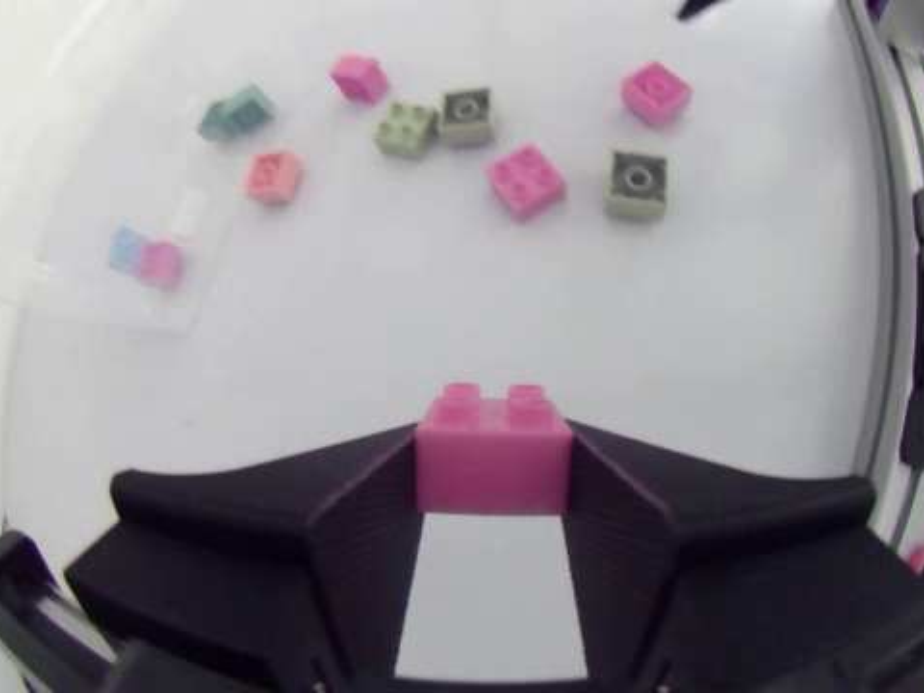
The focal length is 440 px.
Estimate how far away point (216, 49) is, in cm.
36.3
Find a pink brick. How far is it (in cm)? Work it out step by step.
Location: (530, 183)
Edge pixels: (499, 197), (552, 165)
Span in the image = √((552 - 499)² + (197 - 165)²) = 62 px
Physical span ≈ 3.3 cm
Depth = focal length · physical span / span in the image = 440 · 3.3 / 62 = 23.4 cm
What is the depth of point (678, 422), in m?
0.197
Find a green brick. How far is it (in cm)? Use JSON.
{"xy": [405, 131], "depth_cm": 24.3}
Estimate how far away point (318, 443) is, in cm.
22.6
